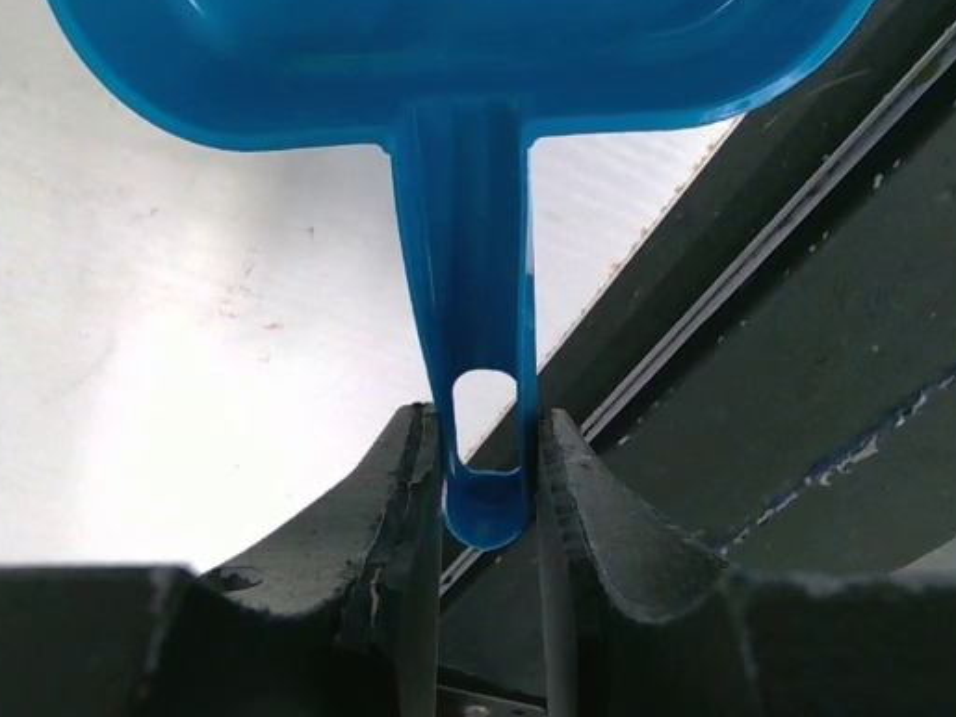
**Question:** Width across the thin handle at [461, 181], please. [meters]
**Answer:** 0.019 m.

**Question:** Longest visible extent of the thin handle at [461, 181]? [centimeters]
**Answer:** 7.4 cm.

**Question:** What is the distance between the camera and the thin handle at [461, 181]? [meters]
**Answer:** 0.124 m.

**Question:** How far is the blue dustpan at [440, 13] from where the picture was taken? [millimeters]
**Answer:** 137 mm.

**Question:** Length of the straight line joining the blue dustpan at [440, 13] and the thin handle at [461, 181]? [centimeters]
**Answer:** 3.4 cm.

